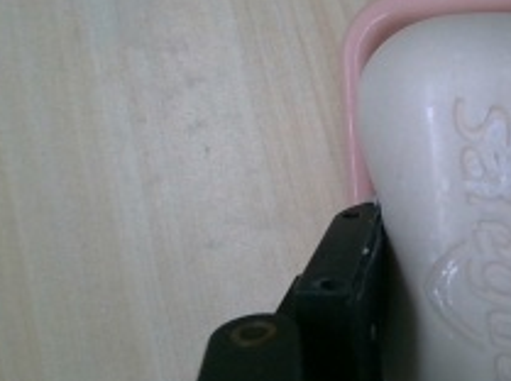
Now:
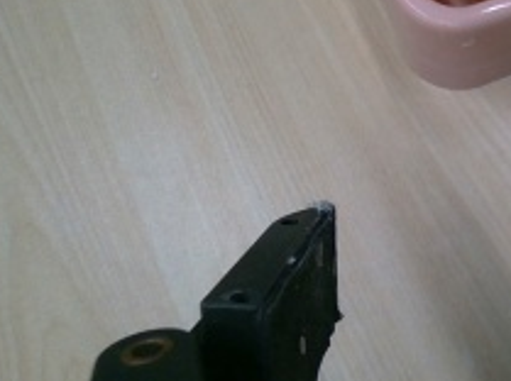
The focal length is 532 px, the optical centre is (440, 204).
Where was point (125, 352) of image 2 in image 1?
on the gripper
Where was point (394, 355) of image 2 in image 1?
out of view
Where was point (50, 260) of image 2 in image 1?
out of view
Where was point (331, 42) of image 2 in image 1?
hidden
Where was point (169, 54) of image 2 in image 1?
[127, 295]
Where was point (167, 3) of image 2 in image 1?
[133, 228]
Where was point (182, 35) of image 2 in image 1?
[144, 274]
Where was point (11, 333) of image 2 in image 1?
out of view
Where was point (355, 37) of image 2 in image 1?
hidden
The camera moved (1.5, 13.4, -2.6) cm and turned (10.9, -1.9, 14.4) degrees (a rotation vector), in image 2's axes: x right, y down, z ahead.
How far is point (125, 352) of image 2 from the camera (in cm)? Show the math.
In image 1: it moves with the camera, so can't triangulate
Estimated depth ≈ 6.6 cm
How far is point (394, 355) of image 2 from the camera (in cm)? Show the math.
In image 1: out of view, so can't triangulate
Estimated depth ≈ 15.6 cm
